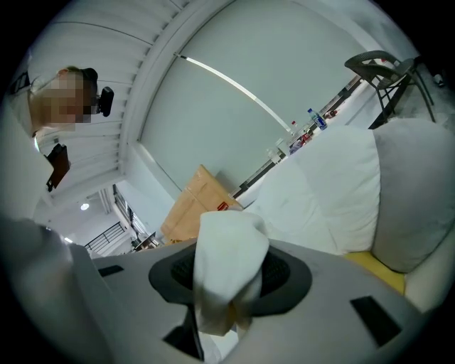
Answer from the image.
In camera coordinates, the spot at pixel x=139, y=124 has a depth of 1.71 meters.
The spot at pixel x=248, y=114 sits 1.13 meters from the camera.
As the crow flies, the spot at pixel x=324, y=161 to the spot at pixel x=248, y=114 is 1.15 meters.
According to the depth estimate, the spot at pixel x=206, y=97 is 1.20 meters from the camera.
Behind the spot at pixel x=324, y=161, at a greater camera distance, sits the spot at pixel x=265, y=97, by 0.72 meters.
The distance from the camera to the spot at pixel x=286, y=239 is 0.36 meters.
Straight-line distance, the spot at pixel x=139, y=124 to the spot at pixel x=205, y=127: 1.68 meters.
